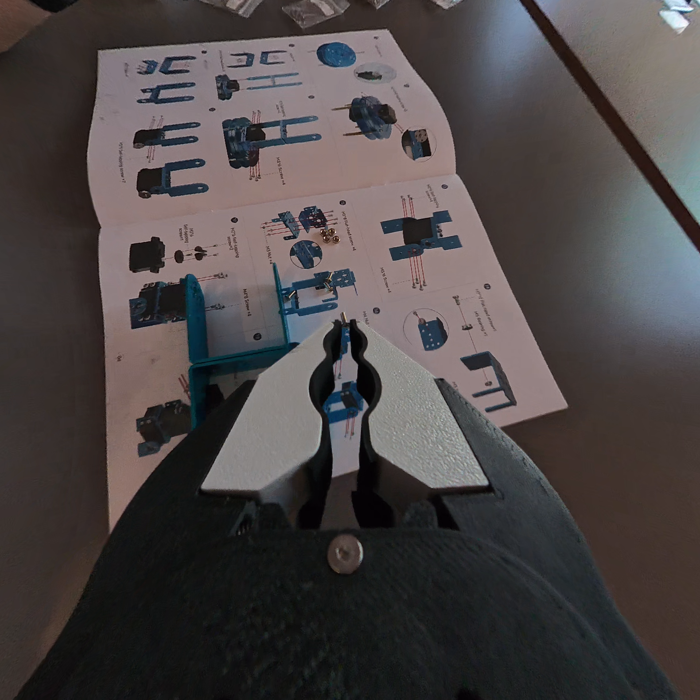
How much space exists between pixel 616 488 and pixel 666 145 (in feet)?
1.110

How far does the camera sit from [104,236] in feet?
0.699

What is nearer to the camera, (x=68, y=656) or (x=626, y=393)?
(x=68, y=656)

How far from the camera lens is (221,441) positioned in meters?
0.075

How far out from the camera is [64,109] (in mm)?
250

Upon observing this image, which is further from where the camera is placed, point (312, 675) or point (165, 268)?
point (165, 268)

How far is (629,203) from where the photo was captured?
0.856 ft

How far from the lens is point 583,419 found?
197 mm

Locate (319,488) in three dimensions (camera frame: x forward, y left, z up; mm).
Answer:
(172, 18, -81)

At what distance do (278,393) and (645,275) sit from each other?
0.309 m

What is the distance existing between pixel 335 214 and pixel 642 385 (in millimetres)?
256

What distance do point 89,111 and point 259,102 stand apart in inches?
5.69

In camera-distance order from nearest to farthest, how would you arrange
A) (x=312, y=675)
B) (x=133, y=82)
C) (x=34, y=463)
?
(x=312, y=675), (x=34, y=463), (x=133, y=82)

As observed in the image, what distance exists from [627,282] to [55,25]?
0.568 m

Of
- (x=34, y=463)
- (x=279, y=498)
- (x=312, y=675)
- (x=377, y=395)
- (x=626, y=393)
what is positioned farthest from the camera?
(x=626, y=393)

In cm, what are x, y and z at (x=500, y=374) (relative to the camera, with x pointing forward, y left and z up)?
(20.3, -10.4, -1.7)

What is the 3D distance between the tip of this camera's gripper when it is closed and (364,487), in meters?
0.098

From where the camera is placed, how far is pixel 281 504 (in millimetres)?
67

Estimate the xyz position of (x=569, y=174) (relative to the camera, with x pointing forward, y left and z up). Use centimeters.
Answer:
(26.7, -19.9, 15.9)

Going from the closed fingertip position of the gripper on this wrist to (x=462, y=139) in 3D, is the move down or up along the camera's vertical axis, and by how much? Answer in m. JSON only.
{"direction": "up", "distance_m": 0.181}

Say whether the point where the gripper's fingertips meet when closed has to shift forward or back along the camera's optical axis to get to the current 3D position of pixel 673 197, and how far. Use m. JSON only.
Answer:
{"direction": "forward", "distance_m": 0.116}

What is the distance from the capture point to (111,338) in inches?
7.54

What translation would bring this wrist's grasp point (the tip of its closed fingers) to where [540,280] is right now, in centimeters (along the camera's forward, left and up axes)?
(7.6, -15.0, 4.1)

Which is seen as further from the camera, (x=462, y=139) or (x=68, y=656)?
(x=462, y=139)

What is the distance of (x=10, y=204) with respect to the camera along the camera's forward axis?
217 mm

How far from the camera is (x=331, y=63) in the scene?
0.937ft

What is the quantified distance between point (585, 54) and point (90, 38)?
1.678 ft
